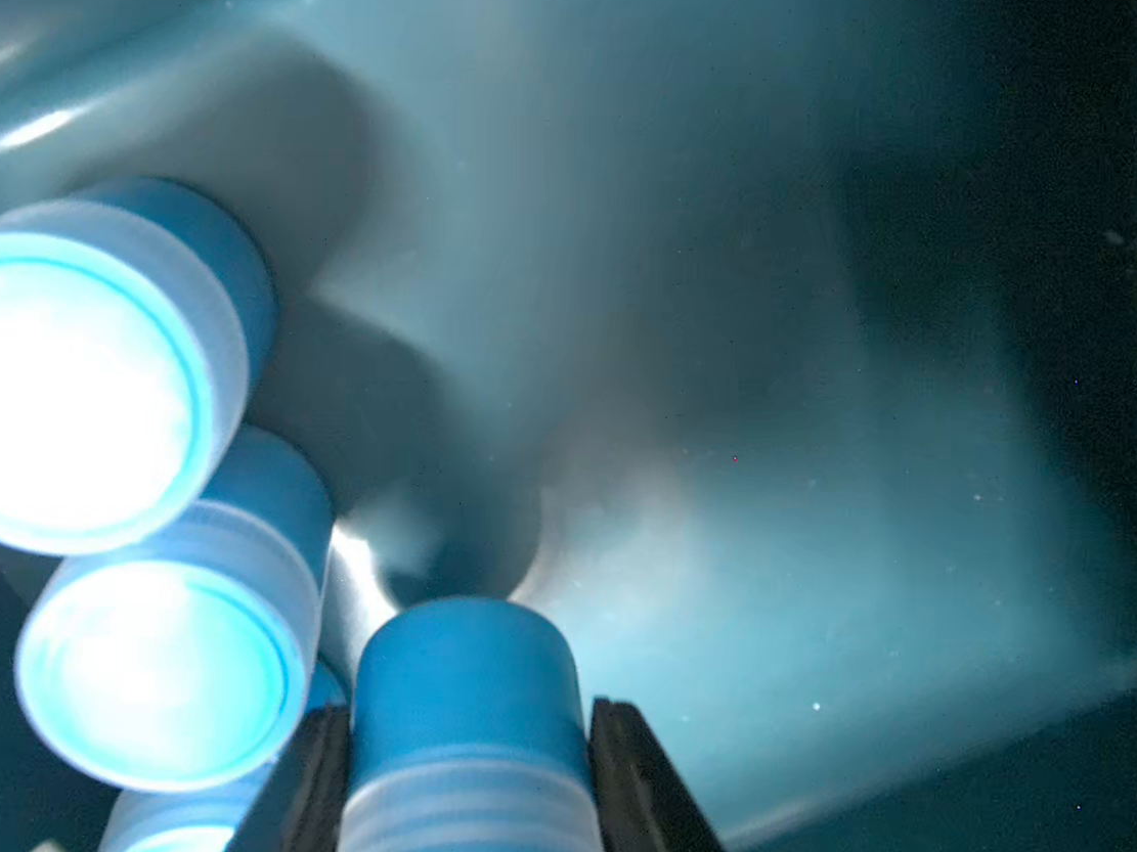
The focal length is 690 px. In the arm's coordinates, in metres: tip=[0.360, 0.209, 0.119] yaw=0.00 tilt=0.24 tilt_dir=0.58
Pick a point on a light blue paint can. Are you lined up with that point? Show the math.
Light blue paint can: at (468, 774)
Going straight down, the gripper lands at: (487, 754)
Gap right in the image: about -0.006 m
Gap up in the image: about 0.013 m (measured parallel to the ground, though from here the point appears below the landing spot)
Image right, in the arm's axes = (cos(yaw), sin(yaw)) = (cos(0.00), sin(0.00)) = (1.000, 0.000)
Image up, in the arm's axes = (-sin(yaw), cos(yaw)) = (0.000, 1.000)
Move = gap right * image right + gap up * image up = -0.006 * (1.000, 0.000) + 0.013 * (0.000, 1.000) = (-0.006, 0.013) m
Goal = tip + move = (0.360, 0.209) + (-0.006, 0.013) = (0.354, 0.222) m
Distance to move = sqrt((-0.006)^2 + 0.013^2) = 0.014 m
Lined up (within 0.02 m)? 0.014 < 0.02, so yes
